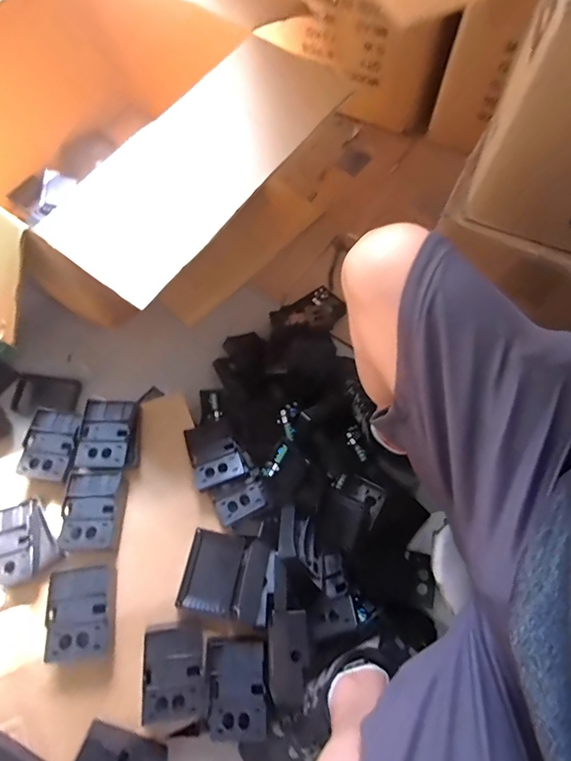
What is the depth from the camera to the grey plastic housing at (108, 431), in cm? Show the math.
Edge pixels: (107, 400), (107, 469)
Real span parallel to the image plane: about 12.8 cm
Span in pixels = 469 - 400 = 69 px
Focal length: about 430 px
Distance from the camera = focal length * real span / span in pixels = 430 * 12.8 / 69 = 79.8 cm
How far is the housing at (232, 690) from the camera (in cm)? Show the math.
Edge pixels: (235, 639), (238, 743)
Real span parallel to the image plane: about 16.2 cm
Span in pixels = sqrt((238 - 235)^2 + (743 - 639)^2) = 104 px
Distance from the camera = focal length * real span / span in pixels = 430 * 16.2 / 104 = 67.0 cm
